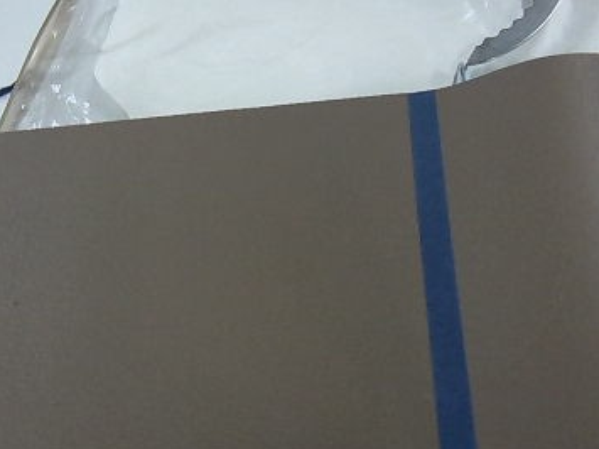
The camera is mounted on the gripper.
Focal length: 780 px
what is distance of the surface at [117, 279] to the camera
(in m) Use a full sentence. Answer: The distance from the camera to the surface at [117, 279] is 0.270 m.
Need to know the nearer one: the surface at [540, 400] or the surface at [7, 171]. Use a full sentence. Answer: Of the surface at [540, 400] and the surface at [7, 171], the shallower in depth is the surface at [540, 400].
Which is closer: the surface at [368, 318], the surface at [151, 91]? Use a full sentence. Answer: Between the surface at [368, 318] and the surface at [151, 91], the one that comes first in depth is the surface at [368, 318].
